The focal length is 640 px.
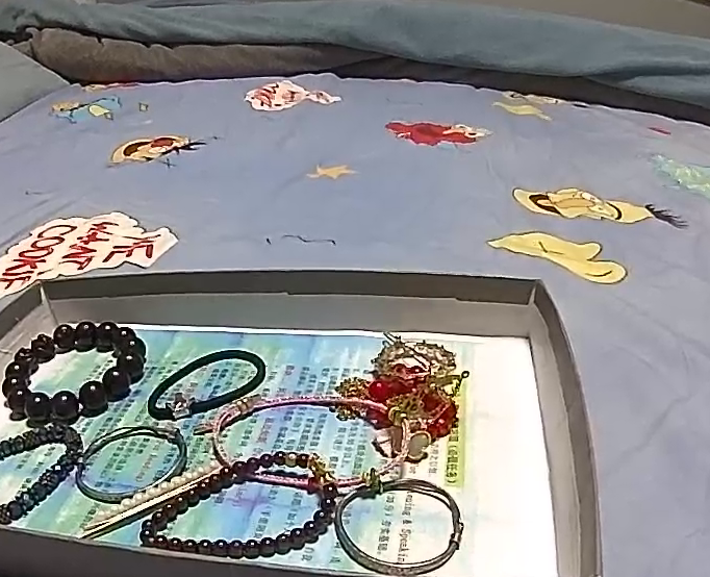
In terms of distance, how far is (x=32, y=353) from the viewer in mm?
336

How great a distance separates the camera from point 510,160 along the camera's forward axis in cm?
68.0

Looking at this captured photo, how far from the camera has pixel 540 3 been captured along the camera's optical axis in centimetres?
207.6

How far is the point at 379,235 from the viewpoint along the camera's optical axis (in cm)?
47.3

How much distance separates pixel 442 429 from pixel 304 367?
83mm

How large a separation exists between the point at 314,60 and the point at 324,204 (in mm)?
717

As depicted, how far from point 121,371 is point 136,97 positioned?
843mm

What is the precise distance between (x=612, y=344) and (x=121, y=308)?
0.280 m

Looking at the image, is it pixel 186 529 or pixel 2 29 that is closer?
pixel 186 529

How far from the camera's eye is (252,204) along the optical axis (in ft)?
1.806

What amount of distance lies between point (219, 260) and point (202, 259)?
0.014m

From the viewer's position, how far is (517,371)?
30.4cm

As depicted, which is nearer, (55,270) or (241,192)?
(55,270)

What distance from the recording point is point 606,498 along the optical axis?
0.746ft

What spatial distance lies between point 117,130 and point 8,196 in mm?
255

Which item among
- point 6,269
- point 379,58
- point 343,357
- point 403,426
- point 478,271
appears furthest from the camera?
point 379,58

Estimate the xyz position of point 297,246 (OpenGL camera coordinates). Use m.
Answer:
(-0.040, 0.030, -0.454)

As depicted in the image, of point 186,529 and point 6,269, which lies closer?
point 186,529

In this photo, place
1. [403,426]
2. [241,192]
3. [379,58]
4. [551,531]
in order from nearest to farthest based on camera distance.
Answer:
[551,531] → [403,426] → [241,192] → [379,58]

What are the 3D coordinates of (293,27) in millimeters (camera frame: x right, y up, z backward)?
(-111, 505, -1155)

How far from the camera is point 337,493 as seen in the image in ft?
0.750

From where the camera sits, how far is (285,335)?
1.134 ft

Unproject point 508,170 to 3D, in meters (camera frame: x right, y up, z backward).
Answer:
(0.158, 0.127, -0.648)
